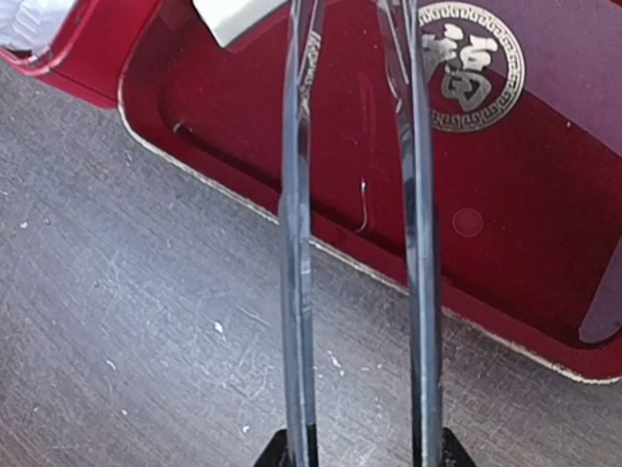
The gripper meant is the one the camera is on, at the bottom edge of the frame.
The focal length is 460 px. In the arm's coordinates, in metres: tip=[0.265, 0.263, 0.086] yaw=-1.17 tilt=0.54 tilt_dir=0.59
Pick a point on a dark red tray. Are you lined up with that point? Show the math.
Dark red tray: pixel (582, 201)
Going straight down, the gripper lands at: (385, 368)
Offset right in the image: about 0.077 m
Offset up in the image: about 0.062 m
Image right, in the arm's axes = (cos(yaw), sin(yaw)) = (cos(-1.17), sin(-1.17)) = (0.390, -0.921)
Image up, in the arm's axes = (-sin(yaw), cos(yaw)) = (0.921, 0.390)
Move = offset right * image right + offset up * image up = 0.077 * (0.390, -0.921) + 0.062 * (0.921, 0.390) = (0.087, -0.047) m
Goal = tip + move = (0.265, 0.263) + (0.087, -0.047) = (0.352, 0.216) m
Distance to move = sqrt(0.087^2 + (-0.047)^2) = 0.099 m
Lined up (within 0.02 m)? 0.099 >= 0.02, so no
